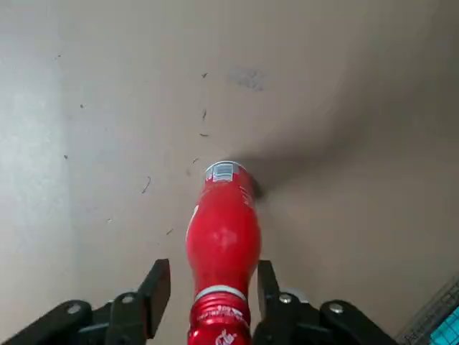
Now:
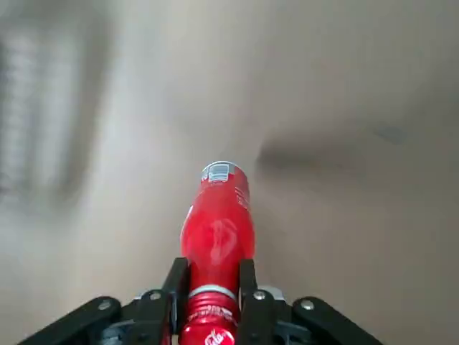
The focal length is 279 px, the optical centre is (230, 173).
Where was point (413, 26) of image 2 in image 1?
out of view
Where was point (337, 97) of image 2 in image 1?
[165, 47]
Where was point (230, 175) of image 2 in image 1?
moved
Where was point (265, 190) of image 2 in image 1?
[123, 185]
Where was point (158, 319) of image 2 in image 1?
on the gripper
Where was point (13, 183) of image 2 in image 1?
out of view
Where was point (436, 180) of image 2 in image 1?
[325, 126]
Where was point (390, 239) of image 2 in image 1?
[294, 212]
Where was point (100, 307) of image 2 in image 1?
on the gripper
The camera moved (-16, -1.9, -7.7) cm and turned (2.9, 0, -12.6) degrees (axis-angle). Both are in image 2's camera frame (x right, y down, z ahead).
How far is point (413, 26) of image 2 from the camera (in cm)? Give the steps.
Match in image 1: out of view, so can't triangulate
Depth by eye: about 30.1 cm
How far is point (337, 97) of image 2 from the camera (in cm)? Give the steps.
Match in image 1: (165, 47)
Lens distortion: small
Corrected for the turn = (165, 47) rotated by (-2.9, 0, 12.6) degrees = (193, 53)
Parallax in x = 193 - 337 = -144 px
Pixels from centre = 193 - 230 = -37 px
Depth = (focal length * move right - pixels from centre * move ahead) / parallax = (279 * (-16) - (-37) * (-7.7)) / (-144) = (-4464 - 284.9) / (-144) = -4748.9 / (-144) = 33.0 cm
